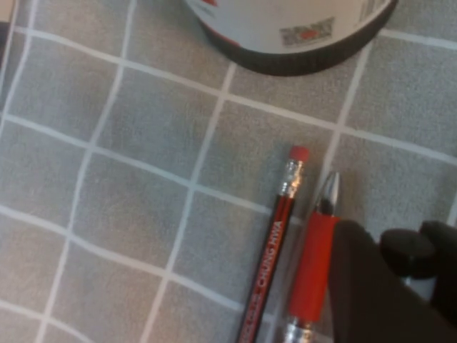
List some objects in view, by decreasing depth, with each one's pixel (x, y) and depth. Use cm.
1. red pen: [251, 319]; 17.2 cm
2. white cylindrical container: [283, 37]; 13.5 cm

